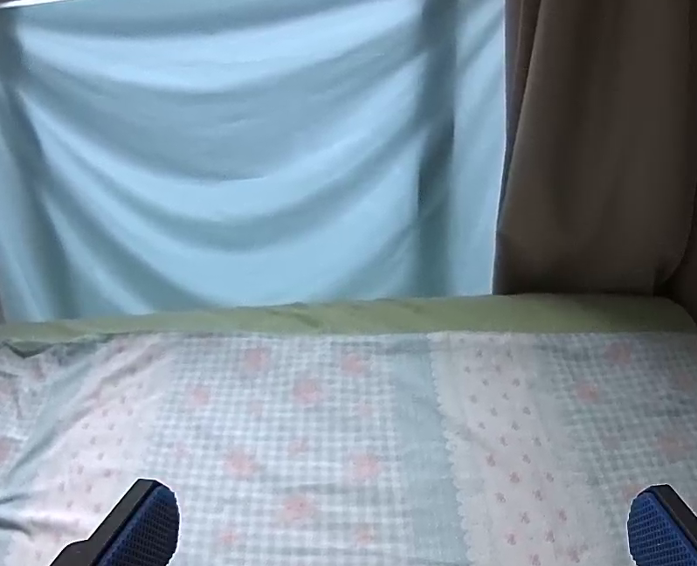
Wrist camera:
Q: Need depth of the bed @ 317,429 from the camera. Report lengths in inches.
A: I'd estimate 28.9in.
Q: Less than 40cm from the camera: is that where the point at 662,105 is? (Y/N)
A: N
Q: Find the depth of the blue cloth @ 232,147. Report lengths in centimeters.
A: Looks like 107.3cm.
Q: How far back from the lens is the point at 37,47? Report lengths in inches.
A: 36.9in.
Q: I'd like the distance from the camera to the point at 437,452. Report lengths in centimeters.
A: That's 68.5cm.
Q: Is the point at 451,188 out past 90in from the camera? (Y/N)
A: N
